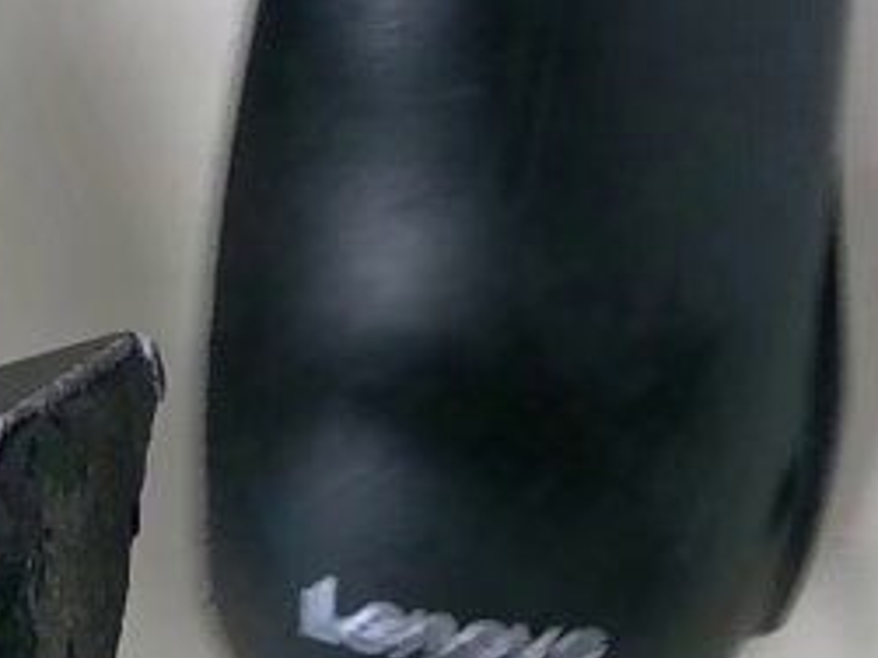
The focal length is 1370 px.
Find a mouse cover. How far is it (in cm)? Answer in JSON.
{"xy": [529, 215], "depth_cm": 11.9}
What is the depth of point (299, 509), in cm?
12.0
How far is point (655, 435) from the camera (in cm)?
11.8
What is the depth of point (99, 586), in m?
0.08
